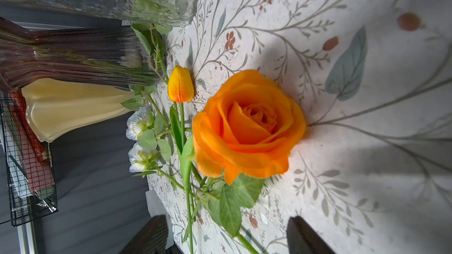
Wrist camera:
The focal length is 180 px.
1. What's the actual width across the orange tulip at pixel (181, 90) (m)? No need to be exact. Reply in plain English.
To grasp the orange tulip at pixel (181, 90), the gripper must open about 0.03 m.
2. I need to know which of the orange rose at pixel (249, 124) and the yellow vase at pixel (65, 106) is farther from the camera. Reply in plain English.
Checking the orange rose at pixel (249, 124) against the yellow vase at pixel (65, 106), the farther from the camera turns out to be the yellow vase.
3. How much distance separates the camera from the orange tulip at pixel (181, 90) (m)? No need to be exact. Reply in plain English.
The orange tulip at pixel (181, 90) has a depth from the camera of 0.23 m.
